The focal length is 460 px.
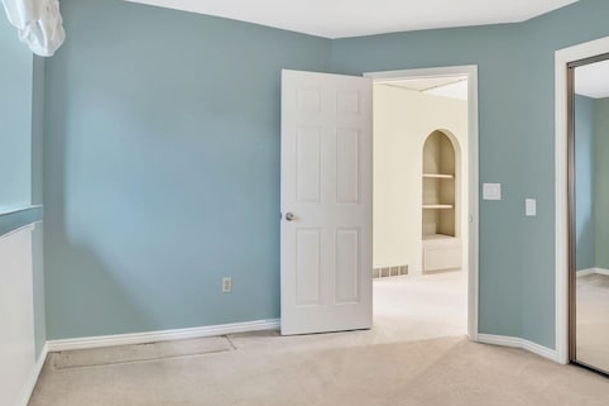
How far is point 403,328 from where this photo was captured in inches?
146

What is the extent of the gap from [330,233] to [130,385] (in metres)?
1.75

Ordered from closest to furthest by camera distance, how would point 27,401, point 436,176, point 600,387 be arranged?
point 27,401 < point 600,387 < point 436,176

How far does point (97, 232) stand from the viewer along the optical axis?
3.02m

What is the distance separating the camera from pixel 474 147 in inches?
135

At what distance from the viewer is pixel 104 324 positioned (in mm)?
3071

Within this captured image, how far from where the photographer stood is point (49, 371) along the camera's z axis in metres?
2.64

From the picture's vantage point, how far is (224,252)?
3423 millimetres

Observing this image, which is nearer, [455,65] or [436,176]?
[455,65]

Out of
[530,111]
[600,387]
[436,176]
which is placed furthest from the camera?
[436,176]

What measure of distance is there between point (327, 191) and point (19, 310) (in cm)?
217

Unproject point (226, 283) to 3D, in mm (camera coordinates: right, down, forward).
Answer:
(-590, 609, 3439)

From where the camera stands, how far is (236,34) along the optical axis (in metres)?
3.39

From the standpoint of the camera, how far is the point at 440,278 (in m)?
5.77

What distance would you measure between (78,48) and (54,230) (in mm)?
1213

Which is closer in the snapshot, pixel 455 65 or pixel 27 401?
pixel 27 401

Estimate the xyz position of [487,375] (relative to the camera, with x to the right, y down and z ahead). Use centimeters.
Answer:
(110, 103, 282)

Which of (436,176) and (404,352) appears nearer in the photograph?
(404,352)

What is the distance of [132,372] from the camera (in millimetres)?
2681

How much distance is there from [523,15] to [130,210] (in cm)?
304

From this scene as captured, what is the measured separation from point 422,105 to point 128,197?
427cm

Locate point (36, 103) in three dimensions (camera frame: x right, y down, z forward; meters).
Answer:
(-1.59, -0.59, 2.61)

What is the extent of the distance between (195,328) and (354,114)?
6.64ft
